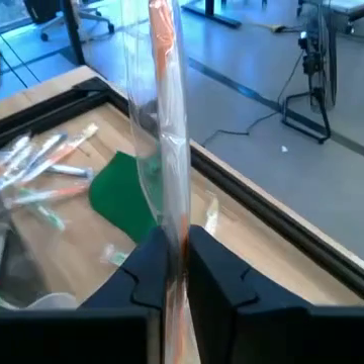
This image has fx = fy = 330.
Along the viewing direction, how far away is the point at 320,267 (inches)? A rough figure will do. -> It's 16 in away.
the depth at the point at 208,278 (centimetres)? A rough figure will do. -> Roughly 7 cm.
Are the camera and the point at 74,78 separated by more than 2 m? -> Nope
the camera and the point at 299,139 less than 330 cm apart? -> Yep
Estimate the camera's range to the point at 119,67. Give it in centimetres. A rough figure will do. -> 262 cm or so.
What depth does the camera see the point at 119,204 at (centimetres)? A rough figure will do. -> Approximately 45 cm.
